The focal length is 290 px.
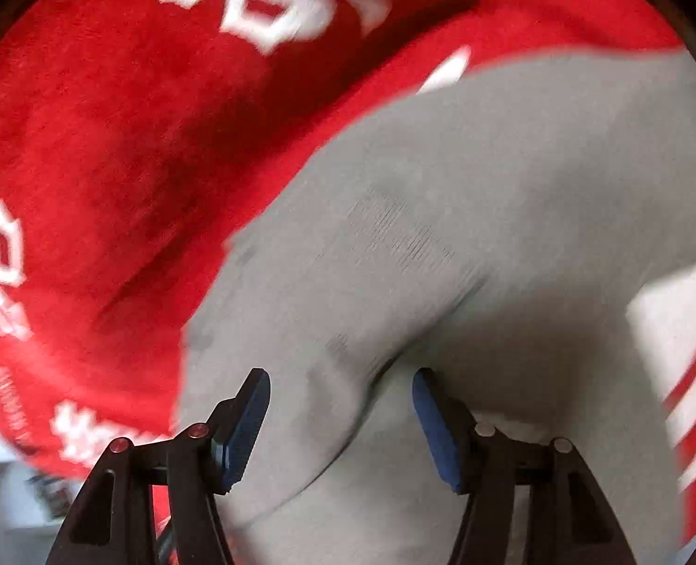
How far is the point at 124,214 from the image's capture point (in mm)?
168

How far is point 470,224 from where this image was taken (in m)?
0.115

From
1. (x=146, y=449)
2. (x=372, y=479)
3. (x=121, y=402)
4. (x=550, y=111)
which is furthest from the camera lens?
(x=121, y=402)

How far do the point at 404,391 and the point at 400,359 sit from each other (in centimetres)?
1.6

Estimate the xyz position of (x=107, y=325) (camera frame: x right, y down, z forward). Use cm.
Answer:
(-26.0, 4.2, 22.7)

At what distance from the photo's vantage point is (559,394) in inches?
3.38

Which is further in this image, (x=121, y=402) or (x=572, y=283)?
(x=121, y=402)

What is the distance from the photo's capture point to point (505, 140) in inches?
4.13

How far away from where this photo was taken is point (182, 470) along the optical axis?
0.056m

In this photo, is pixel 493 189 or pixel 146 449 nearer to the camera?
pixel 146 449

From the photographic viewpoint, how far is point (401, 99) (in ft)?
0.445

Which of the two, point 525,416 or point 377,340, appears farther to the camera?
point 377,340

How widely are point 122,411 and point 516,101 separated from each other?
597 millimetres

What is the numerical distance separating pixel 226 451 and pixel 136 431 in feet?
1.705

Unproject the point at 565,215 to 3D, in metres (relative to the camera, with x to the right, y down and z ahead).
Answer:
(0.089, -0.029, 0.091)

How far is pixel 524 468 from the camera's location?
5.9cm

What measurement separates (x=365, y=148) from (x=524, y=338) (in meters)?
0.123

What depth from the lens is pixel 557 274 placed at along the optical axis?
3.65 inches

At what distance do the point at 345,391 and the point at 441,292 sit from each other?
7.1cm

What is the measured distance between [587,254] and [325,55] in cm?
18.9

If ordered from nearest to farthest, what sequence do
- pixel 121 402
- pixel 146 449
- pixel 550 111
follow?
pixel 146 449 → pixel 550 111 → pixel 121 402

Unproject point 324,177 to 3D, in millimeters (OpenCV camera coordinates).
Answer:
(-14, -61, 160)

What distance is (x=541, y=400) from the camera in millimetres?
90
